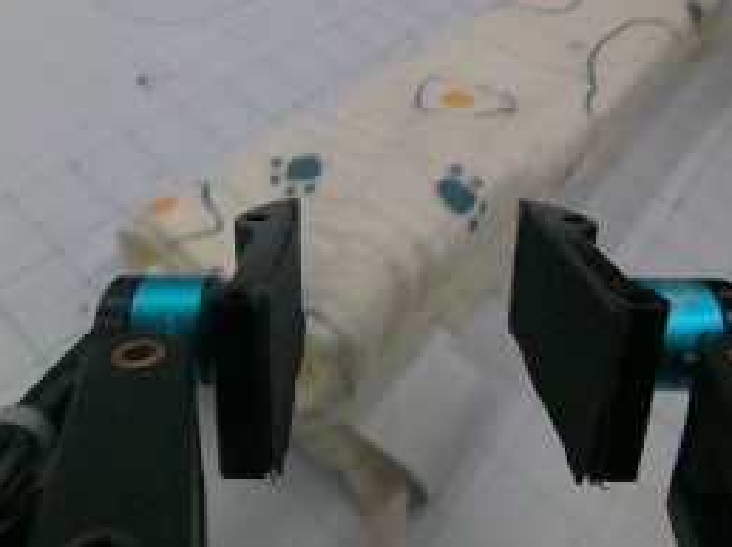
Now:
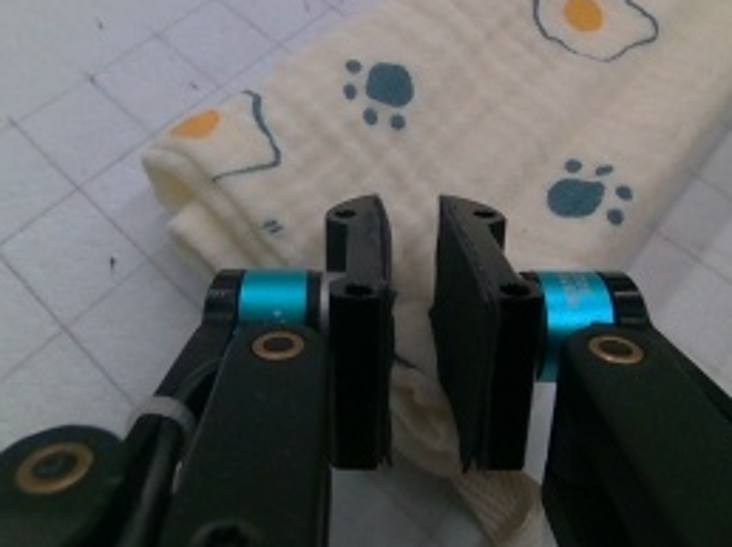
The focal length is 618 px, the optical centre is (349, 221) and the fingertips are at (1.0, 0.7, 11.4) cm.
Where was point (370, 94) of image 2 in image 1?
[289, 180]
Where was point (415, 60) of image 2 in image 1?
[325, 155]
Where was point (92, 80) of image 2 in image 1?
[75, 167]
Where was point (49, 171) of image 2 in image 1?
[36, 236]
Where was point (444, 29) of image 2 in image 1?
[349, 137]
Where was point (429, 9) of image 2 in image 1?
[341, 123]
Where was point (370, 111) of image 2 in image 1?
[288, 191]
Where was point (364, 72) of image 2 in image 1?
[285, 165]
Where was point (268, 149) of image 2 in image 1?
[213, 221]
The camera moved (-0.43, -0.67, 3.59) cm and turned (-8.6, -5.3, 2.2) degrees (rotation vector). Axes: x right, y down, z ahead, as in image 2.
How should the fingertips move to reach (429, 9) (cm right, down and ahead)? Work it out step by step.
Match in image 1: (341, 123)
Lens distortion: small
Without the rotation = (341, 123) rotated by (8.6, 5.3, -2.2) degrees = (393, 24)
Parallax in x = 393 - 429 = -36 px
Pixels from centre = 393 - 349 = 44 px
Depth = (focal length * move right - pixels from centre * move ahead) / parallax = (618 * (-0.43) - 44 * 3.59) / (-36) = (-265.74 - 157.96) / (-36) = -423.7 / (-36) = 11.8 cm
Right of the camera = (x - centre x) * depth / focal length = (429 - 349) * 11.8 / 618 = 1.5 cm
Down from the camera = (y - centre y) * depth / focal length = (9 - 221) * 11.8 / 618 = -4.0 cm
From the fingertips = (right, down, depth) - fingertips = (1.5, -4.0, 11.8) - (1.0, 0.7, 11.4) = (0.5, -4.7, 0.4) cm
Between the fingers? no
